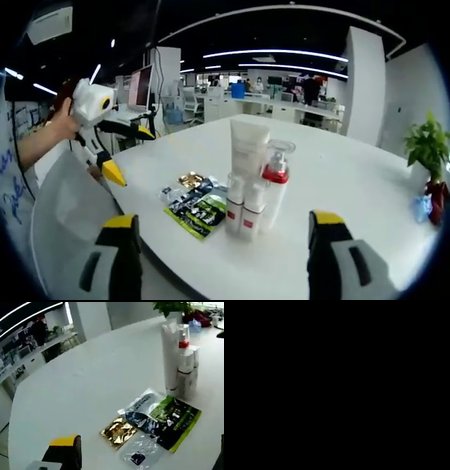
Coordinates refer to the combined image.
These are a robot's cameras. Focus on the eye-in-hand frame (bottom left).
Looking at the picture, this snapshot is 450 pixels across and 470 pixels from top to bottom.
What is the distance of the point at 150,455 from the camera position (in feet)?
0.644

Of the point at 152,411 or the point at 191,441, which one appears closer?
the point at 191,441

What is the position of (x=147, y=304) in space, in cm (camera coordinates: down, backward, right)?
(-181.8, -230.8, 66.4)

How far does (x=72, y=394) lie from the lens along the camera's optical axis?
0.444m

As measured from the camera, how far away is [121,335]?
93.4 cm

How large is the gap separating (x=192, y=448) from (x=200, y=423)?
0.197ft

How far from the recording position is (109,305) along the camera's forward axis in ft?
10.028

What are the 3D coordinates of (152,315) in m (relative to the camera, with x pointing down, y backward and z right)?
(-1.582, -2.412, 0.805)

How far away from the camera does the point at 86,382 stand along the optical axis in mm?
480

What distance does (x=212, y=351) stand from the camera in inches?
15.45

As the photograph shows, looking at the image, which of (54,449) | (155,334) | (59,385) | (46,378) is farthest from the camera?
(155,334)

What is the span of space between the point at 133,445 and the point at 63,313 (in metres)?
6.047

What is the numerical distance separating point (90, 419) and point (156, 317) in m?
1.511

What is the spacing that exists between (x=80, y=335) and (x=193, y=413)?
295.0cm

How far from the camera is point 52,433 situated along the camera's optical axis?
0.321m

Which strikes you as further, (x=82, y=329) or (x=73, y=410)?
(x=82, y=329)

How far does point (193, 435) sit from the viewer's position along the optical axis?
7.47 inches

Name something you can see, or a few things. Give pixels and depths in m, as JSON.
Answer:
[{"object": "white table", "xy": [87, 384], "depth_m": 0.466}]
